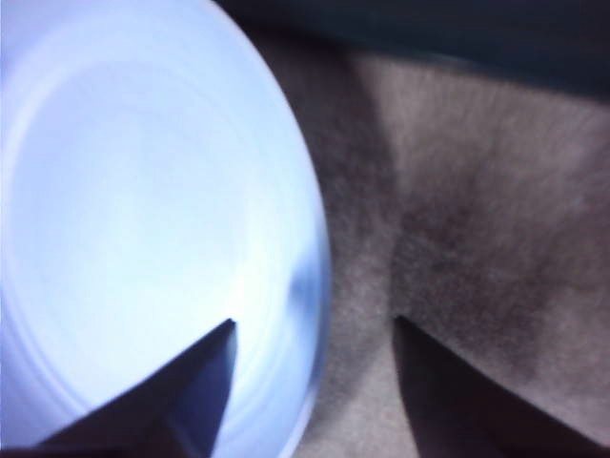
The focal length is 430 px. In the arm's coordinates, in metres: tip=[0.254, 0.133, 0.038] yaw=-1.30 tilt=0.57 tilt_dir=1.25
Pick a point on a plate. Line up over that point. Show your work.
Plate: at (164, 215)
Going straight down, the gripper lands at: (316, 330)
Error right in the picture: about -0.063 m
Error up in the picture: about 0.031 m
Picture right, in the arm's axes = (cos(yaw), sin(yaw)) = (cos(-1.30), sin(-1.30)) = (0.267, -0.964)
Picture up, in the arm's axes = (-sin(yaw), cos(yaw)) = (0.964, 0.267)
Move = error right * picture right + error up * picture up = -0.063 * (0.267, -0.964) + 0.031 * (0.964, 0.267) = (0.013, 0.069) m
Target = tip + move = (0.254, 0.133) + (0.013, 0.069) = (0.267, 0.202) m
Distance to move = sqrt(0.013^2 + 0.069^2) = 0.070 m
Lined up already (within 0.02 m)? 0.070 >= 0.02, so no
